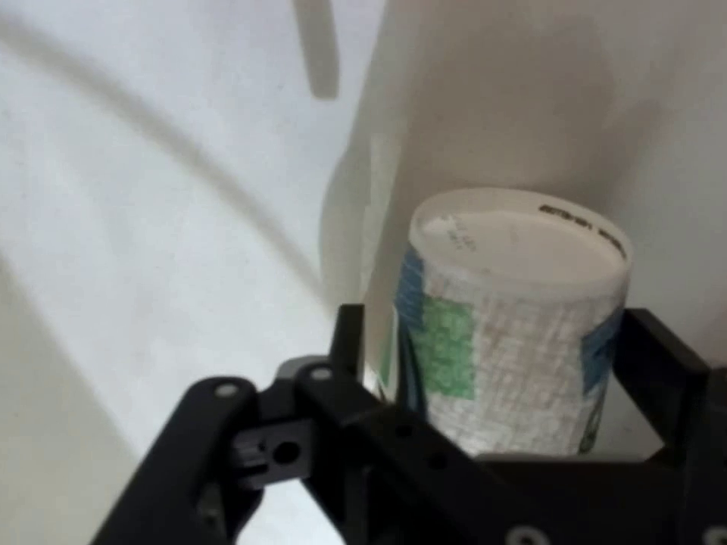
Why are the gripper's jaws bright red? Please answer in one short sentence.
The gripper's jaws are black, not bright red.
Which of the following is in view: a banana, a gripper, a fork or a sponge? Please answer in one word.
Gripper
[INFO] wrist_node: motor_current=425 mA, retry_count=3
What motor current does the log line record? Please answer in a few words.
425 mA
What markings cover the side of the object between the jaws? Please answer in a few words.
Blue and green patches with fine crosshatched lines
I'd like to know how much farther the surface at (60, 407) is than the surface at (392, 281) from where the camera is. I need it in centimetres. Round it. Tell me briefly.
Roughly 5 cm.
